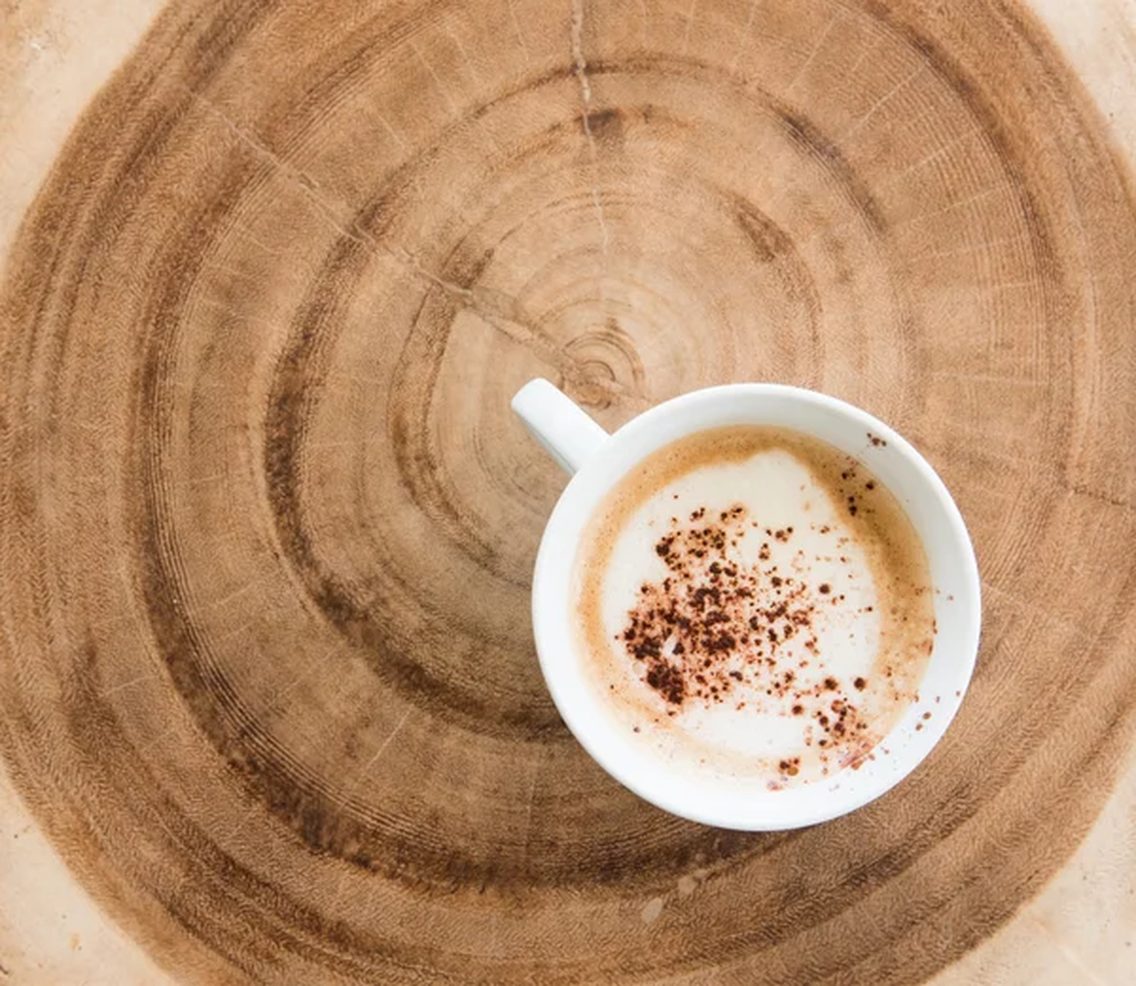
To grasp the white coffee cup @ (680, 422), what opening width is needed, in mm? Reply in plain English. Width-wise, the white coffee cup @ (680, 422) comes in at 93 mm.
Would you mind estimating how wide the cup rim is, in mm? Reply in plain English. The width of the cup rim is 94 mm.
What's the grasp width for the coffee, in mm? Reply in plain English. The span of the coffee from edge to edge is 80 mm.
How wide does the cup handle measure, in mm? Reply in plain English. The true width of the cup handle is 11 mm.
